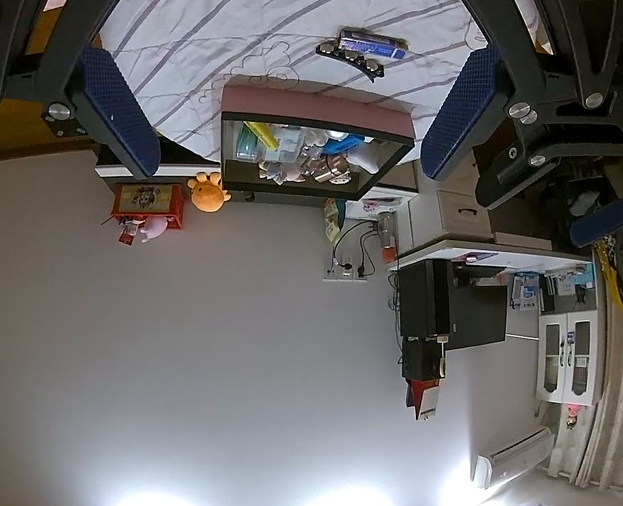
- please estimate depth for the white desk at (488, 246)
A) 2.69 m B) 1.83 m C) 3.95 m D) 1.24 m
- D
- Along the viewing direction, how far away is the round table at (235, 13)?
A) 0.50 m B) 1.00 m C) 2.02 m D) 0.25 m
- D
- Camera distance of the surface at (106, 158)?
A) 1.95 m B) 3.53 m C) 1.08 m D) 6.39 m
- C
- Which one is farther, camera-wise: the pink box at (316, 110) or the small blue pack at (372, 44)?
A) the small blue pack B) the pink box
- B
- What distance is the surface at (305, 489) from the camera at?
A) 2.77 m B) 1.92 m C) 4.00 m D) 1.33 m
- D
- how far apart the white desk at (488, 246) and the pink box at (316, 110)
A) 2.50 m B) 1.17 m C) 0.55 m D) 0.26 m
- B
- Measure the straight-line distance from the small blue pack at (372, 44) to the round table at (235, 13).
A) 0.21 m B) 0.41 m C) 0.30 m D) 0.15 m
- D
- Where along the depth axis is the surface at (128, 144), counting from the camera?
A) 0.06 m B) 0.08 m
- B
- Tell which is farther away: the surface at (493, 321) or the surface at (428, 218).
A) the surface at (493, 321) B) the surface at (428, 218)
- A
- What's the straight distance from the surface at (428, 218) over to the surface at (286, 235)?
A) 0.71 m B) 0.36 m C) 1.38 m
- A
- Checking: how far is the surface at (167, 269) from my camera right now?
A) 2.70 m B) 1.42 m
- B
